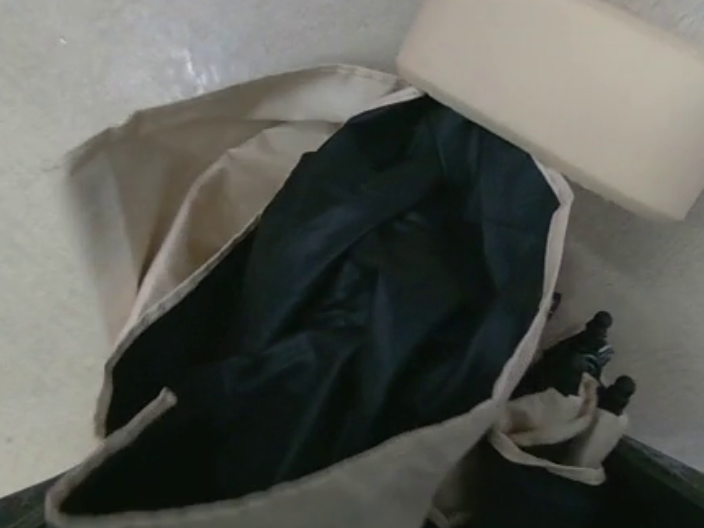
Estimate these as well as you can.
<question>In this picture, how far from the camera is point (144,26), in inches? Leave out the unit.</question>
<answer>6.0</answer>
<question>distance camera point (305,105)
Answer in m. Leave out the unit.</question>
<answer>0.139</answer>
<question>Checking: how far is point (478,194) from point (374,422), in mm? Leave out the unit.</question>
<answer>37</answer>
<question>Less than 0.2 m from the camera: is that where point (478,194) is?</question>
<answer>Yes</answer>
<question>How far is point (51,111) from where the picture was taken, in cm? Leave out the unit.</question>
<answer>16.6</answer>
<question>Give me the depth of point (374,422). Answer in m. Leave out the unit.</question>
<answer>0.095</answer>
